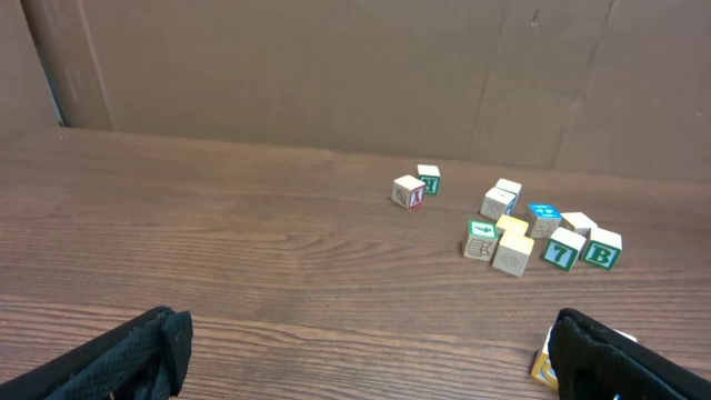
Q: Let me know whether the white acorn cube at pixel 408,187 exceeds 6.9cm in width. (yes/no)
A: no
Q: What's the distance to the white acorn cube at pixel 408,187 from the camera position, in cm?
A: 46.0cm
